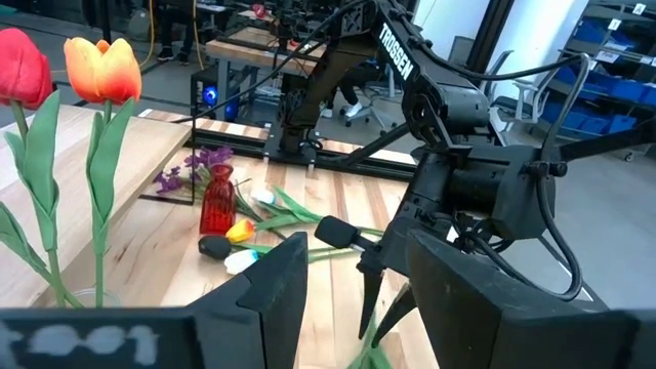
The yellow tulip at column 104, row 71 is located 8.4 inches from the end effector's fingertips.
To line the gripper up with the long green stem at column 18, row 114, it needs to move 8.2 inches to the left.
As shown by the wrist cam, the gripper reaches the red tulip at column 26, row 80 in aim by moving up.
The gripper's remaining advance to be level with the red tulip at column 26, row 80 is 4.6 inches.
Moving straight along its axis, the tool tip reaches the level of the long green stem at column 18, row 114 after 4.6 inches.
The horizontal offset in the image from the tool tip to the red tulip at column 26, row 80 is 7.9 inches to the left.
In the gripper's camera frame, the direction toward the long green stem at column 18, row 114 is up.
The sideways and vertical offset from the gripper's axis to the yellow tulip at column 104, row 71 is 6.3 inches to the left and 2.1 inches up.
